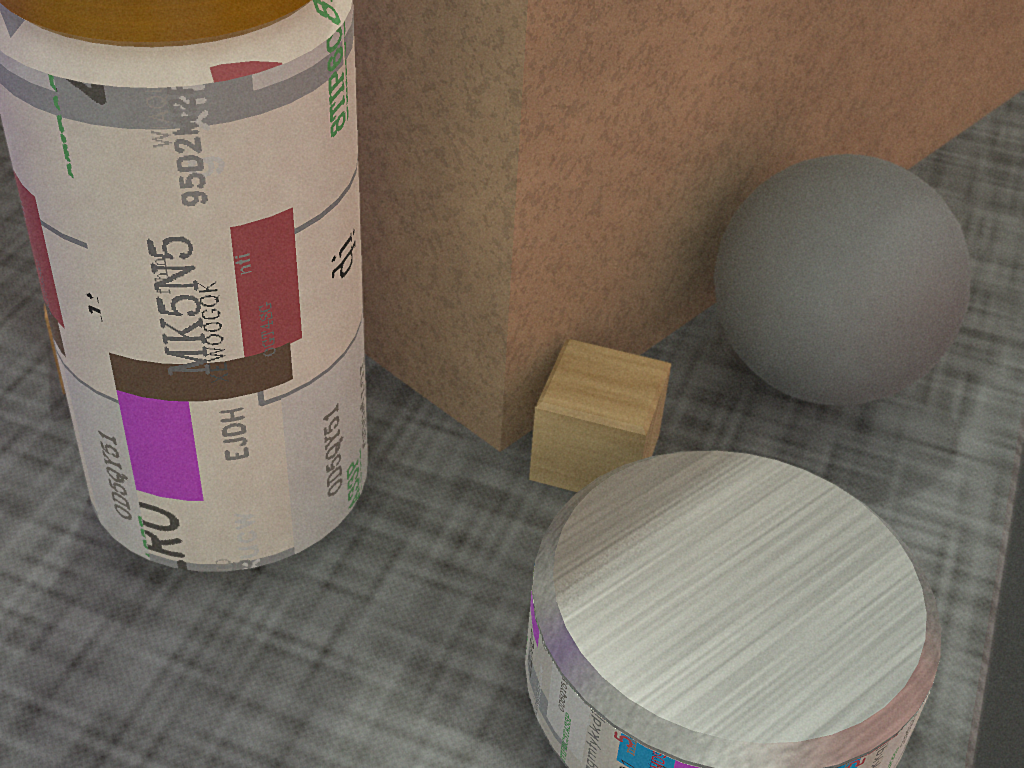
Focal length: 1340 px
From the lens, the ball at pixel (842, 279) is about 32.7cm away.
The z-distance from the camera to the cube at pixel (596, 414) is 32.5cm.
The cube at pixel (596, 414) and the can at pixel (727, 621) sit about 7.1cm from each other.
